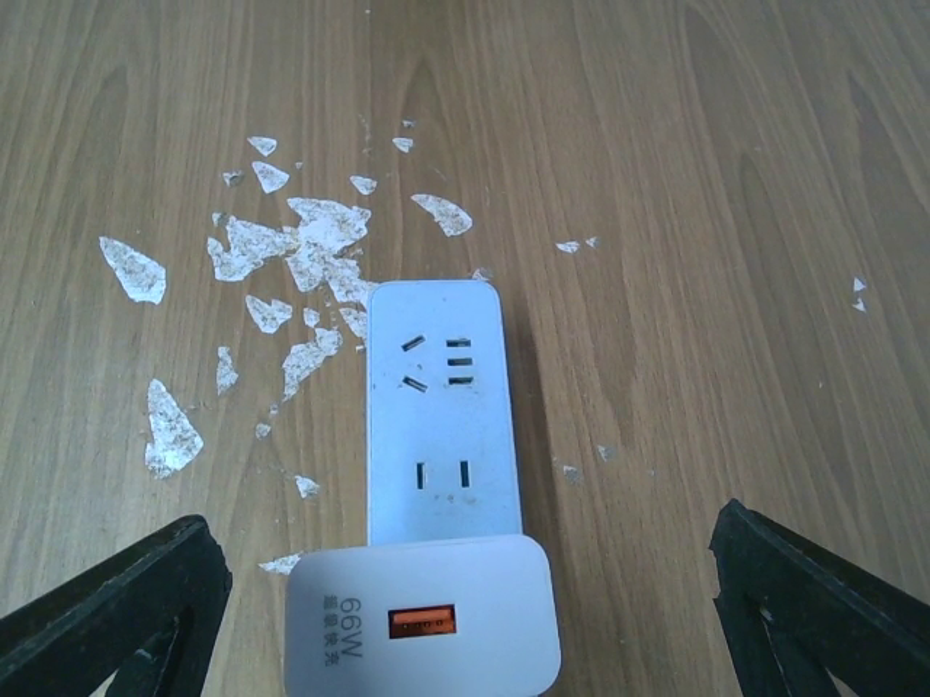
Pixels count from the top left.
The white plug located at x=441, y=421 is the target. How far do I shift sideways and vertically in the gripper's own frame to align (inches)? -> left 0.3in, then down 0.9in
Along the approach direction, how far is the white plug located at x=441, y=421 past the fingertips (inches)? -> 2.8in
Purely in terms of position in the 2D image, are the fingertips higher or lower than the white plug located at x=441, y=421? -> lower
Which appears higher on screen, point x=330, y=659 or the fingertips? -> the fingertips
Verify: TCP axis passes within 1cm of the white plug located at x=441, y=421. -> no
